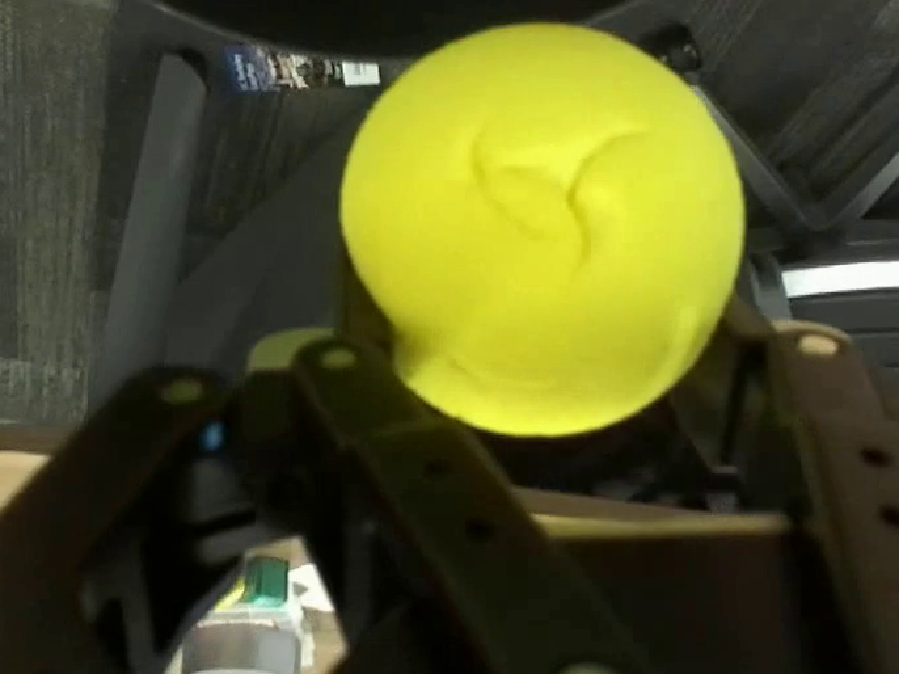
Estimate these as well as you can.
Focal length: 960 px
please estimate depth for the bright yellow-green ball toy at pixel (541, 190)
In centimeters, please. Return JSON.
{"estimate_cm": 14.2}
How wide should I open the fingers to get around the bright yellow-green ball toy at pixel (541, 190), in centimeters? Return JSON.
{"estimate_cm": 5.8}
